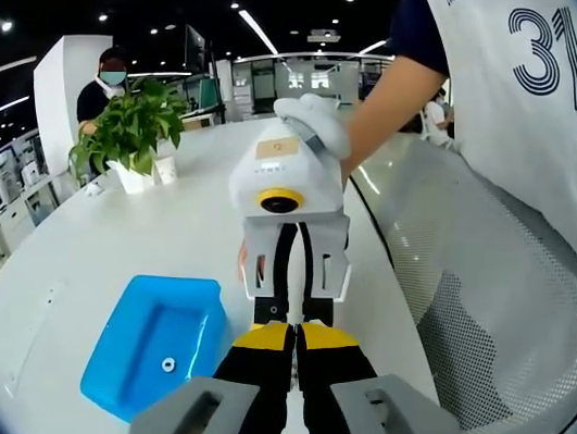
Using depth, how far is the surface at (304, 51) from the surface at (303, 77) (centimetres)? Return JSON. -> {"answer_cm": 78.0}
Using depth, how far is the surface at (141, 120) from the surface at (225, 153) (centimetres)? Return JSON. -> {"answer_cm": 39.8}
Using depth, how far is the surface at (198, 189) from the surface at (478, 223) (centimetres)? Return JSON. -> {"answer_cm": 58.5}
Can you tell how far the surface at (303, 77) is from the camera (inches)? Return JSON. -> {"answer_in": 201.0}
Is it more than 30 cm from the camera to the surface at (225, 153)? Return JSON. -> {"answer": true}
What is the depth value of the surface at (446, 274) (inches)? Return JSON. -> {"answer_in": 8.9}
